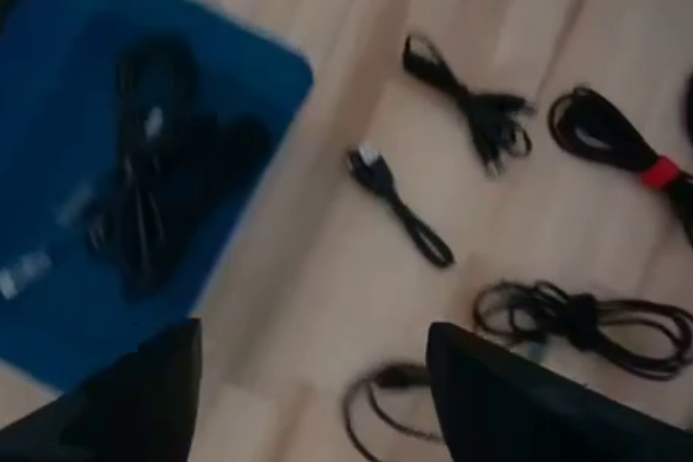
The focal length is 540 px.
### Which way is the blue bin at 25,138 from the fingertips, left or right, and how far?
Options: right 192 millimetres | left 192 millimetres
left 192 millimetres

